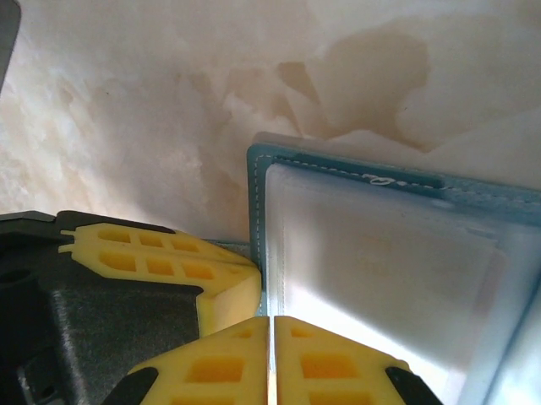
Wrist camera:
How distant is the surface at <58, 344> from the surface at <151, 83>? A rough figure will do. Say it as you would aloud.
Ninety-three millimetres.
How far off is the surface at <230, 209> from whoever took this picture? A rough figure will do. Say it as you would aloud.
One hundred twenty-eight millimetres.
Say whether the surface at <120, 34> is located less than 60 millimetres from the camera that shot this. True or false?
False.
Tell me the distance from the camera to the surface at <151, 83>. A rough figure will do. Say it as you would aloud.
One hundred twenty-six millimetres.
